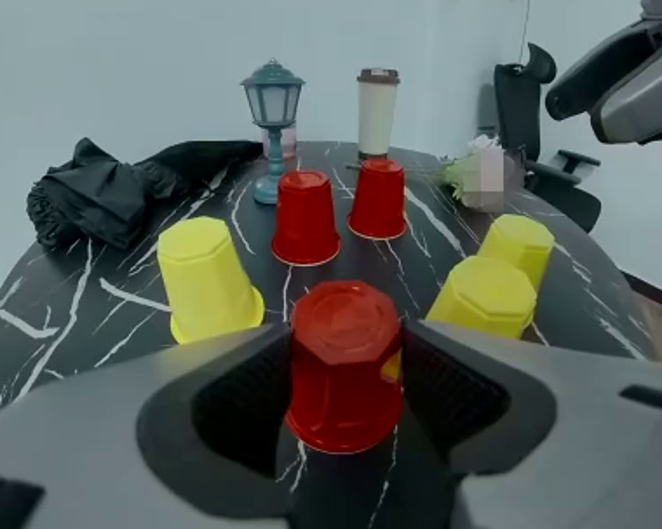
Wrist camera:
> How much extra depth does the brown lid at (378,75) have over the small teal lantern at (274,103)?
0.130 metres
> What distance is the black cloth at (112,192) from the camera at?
0.252 metres
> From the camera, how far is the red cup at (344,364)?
0.113 metres
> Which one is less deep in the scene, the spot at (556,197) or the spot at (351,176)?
the spot at (351,176)
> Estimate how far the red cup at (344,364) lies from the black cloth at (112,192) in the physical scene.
0.320 metres
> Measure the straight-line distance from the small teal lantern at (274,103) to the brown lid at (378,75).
0.264 metres
